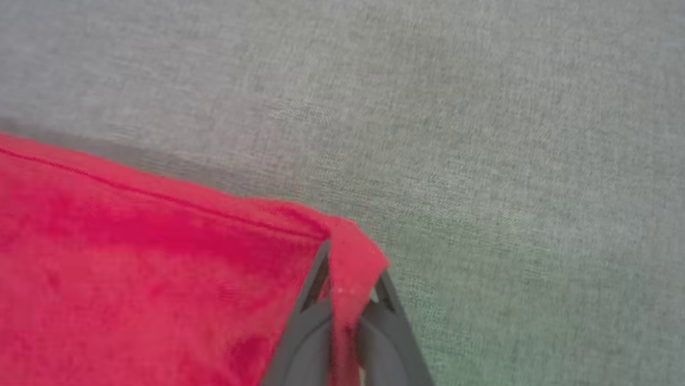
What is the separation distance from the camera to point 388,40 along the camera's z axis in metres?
0.169

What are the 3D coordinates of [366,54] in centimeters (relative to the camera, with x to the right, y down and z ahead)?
(1.0, -5.9, 16.7)

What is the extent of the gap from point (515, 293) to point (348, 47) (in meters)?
0.117

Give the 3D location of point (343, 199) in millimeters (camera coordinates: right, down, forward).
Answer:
(0, 2, 150)

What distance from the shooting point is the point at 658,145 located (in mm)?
160

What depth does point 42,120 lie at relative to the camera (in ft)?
0.509

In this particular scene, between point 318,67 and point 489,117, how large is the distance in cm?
7.3

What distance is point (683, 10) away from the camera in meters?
0.182

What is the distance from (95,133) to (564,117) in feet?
0.617

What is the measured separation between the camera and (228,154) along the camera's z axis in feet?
0.503

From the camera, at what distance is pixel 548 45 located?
0.172m

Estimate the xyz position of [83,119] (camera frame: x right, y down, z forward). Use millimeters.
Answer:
(-103, -29, 155)

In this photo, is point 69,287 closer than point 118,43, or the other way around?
point 69,287

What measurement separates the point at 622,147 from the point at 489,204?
6.3 cm

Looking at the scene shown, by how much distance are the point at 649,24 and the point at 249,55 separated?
0.183 m

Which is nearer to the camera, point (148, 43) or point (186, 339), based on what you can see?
point (186, 339)

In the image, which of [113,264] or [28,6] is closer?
[113,264]

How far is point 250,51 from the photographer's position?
165 millimetres

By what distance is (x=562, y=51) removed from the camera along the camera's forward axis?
171mm

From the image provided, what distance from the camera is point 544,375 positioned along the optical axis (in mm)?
137
